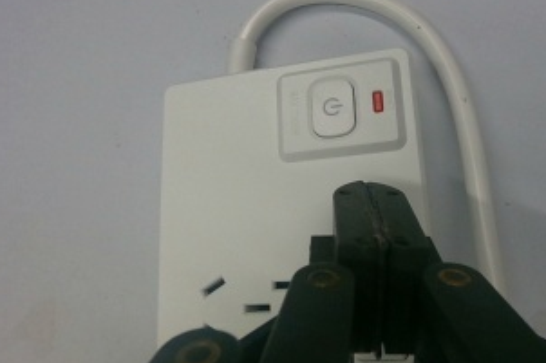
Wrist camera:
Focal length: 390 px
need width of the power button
about 1.3 cm
